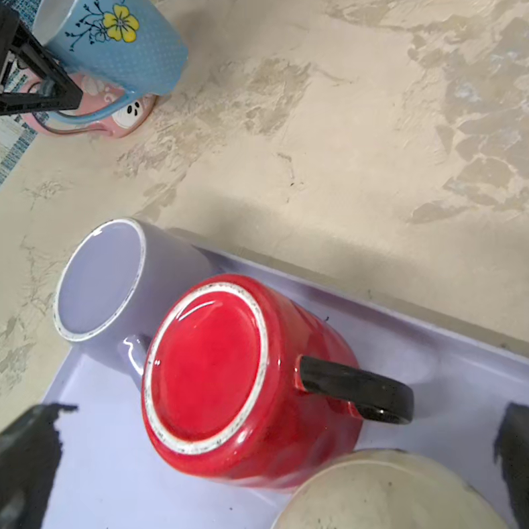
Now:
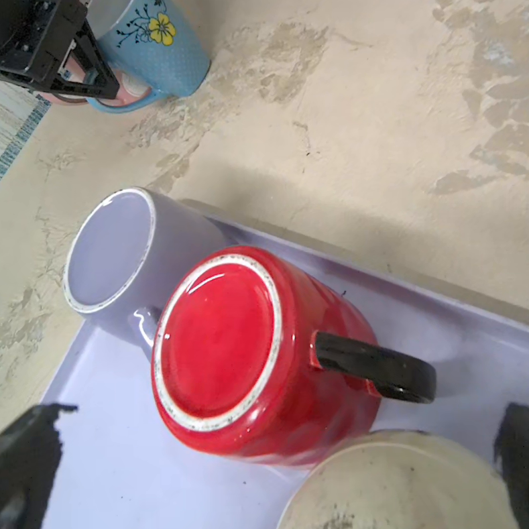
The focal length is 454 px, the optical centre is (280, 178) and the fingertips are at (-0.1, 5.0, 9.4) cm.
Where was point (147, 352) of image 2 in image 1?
[136, 379]
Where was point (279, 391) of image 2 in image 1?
[266, 413]
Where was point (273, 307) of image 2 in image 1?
[260, 333]
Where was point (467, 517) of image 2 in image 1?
[441, 527]
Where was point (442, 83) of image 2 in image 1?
[417, 118]
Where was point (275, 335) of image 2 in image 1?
[261, 360]
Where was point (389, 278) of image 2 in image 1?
[369, 304]
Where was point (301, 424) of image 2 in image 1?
[286, 446]
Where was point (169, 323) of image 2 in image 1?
[159, 350]
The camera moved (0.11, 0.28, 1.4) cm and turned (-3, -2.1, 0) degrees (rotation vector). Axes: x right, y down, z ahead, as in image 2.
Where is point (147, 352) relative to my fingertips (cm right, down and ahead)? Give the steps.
Match in image 1: (136, 379)
Lens distortion: small, but non-square pixels can throw off triangulation
Estimated depth ≈ 24.7 cm
Right of the camera ≈ -7.2 cm
Down from the camera ≈ 8.9 cm
Offset = (right, down, depth) − fingertips = (-7.2, 8.9, 24.7) − (-0.1, 5.0, 9.4) = (-7.1, 3.9, 15.3) cm
Is that point where the fingertips would close? no
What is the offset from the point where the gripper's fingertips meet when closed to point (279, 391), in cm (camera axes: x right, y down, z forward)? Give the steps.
Match in image 1: (266, 413)
Lens distortion: small
Without the rotation = (266, 413) rotated by (3, 2.1, 0) degrees = (283, 384)
Disparity in y = 384 − 391 = -7 px, too small to triangulate
Estimated depth ≈ 17.1 cm
Right of the camera ≈ 0.0 cm
Down from the camera ≈ 7.5 cm
Offset = (right, down, depth) − fingertips = (0.0, 7.5, 17.1) − (-0.1, 5.0, 9.4) = (0.1, 2.5, 7.7) cm
Is that point where the fingertips would close? no
